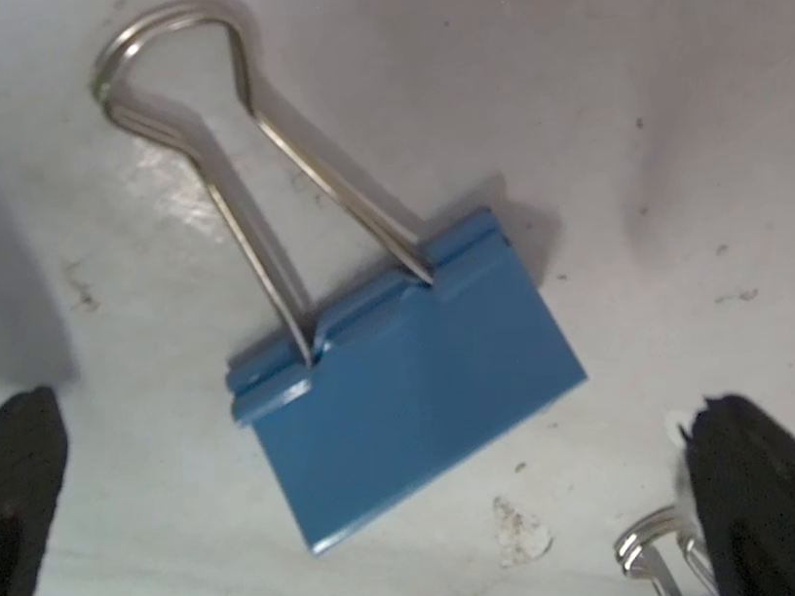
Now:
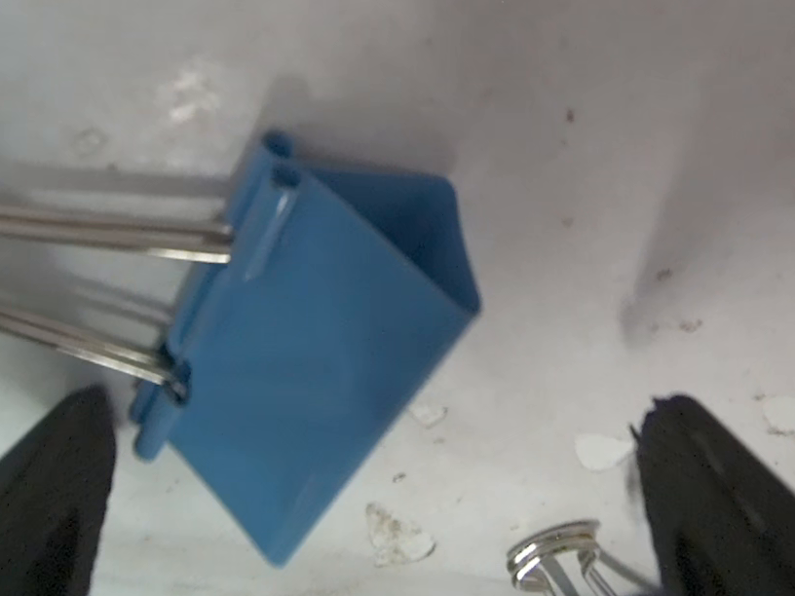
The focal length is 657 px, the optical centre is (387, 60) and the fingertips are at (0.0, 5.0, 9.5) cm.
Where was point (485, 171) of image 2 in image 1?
[579, 173]
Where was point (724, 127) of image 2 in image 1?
[752, 119]
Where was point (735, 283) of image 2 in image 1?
[778, 253]
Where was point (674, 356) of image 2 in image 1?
[738, 325]
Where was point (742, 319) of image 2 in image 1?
[789, 286]
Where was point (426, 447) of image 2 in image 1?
[542, 433]
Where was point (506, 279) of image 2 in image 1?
[598, 263]
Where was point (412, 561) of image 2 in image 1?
[532, 559]
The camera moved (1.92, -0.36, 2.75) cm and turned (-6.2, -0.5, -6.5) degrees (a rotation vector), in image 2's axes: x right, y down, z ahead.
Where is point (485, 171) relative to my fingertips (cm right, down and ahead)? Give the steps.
In image 1: (579, 173)
Lens distortion: small
Without the rotation = (579, 173) rotated by (6.2, 0.5, 6.5) degrees = (573, 122)
Shift in x = 573 - 485 = 88 px
Pixels from centre = 573 - 387 = 186 px
Depth = (focal length × move right - pixels from centre × move ahead) / shift = (657 × 1.92 - 186 × 2.75) / 88 = (1261.44 - 511.5) / 88 = 749.94 / 88 = 8.5 cm
Right of the camera = (x - centre x) × depth / focal length = (485 - 387) × 8.5 / 657 = 1.3 cm
Down from the camera = (y - centre y) × depth / focal length = (171 - 60) × 8.5 / 657 = 1.4 cm
From the fingertips = (right, down, depth) - fingertips = (1.3, 1.4, 8.5) - (0.0, 5.0, 9.5) = (1.3, -3.6, -1.0) cm
Would closing now pinch that exact spot? no
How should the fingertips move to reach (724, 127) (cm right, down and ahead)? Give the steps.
In image 1: (752, 119)
Lens distortion: small
Without the rotation = (752, 119) rotated by (6.2, 0.5, 6.5) degrees = (752, 89)
Shift in y = 89 - 127 = -38 px
Pixels from centre = 89 - 60 = 29 px
Depth = (focal length × move down - pixels from centre × move ahead) / shift = (657 × (-0.36) - 29 × 2.75) / (-38) = (-236.52 - 79.75) / (-38) = -316.27 / (-38) = 8.3 cm
Right of the camera = (x - centre x) × depth / focal length = (724 - 387) × 8.3 / 657 = 4.3 cm
Down from the camera = (y - centre y) × depth / focal length = (127 - 60) × 8.3 / 657 = 0.8 cm
From the fingertips = (right, down, depth) - fingertips = (4.3, 0.8, 8.3) - (0.0, 5.0, 9.5) = (4.3, -4.2, -1.2) cm
Would closing now pinch that exact spot? no
